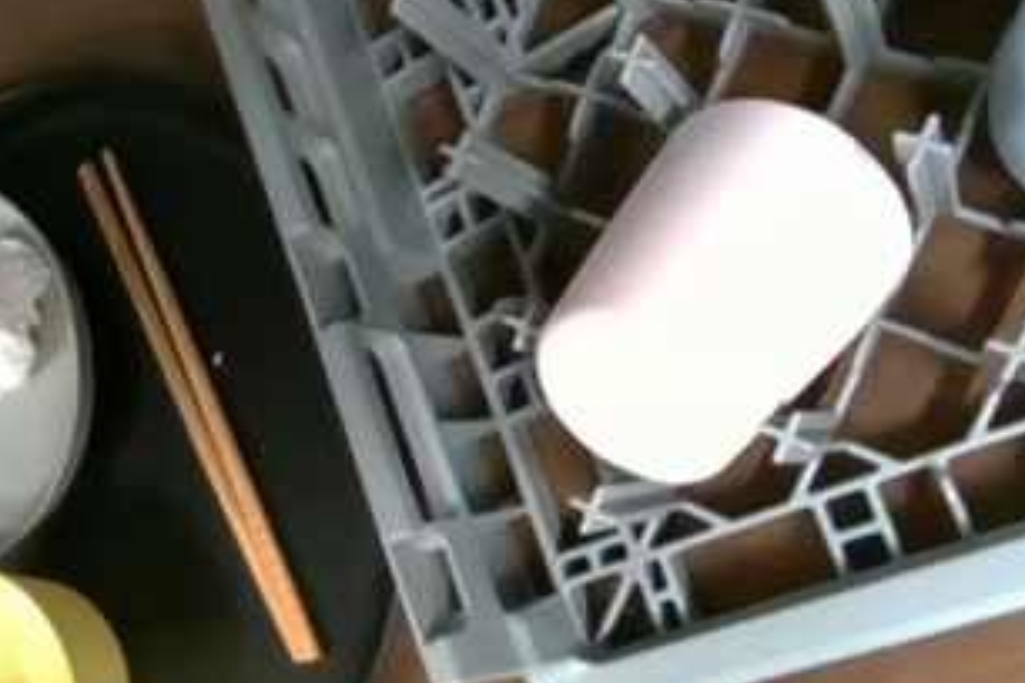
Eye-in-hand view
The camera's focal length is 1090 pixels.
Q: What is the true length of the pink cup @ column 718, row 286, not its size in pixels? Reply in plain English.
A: The overall length of the pink cup @ column 718, row 286 works out to 10.4 centimeters.
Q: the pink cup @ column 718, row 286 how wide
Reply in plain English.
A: Measured across, the pink cup @ column 718, row 286 comes to 6.7 centimeters.
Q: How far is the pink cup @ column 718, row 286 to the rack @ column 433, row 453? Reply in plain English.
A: The distance from the pink cup @ column 718, row 286 to the rack @ column 433, row 453 is 10.7 centimeters.
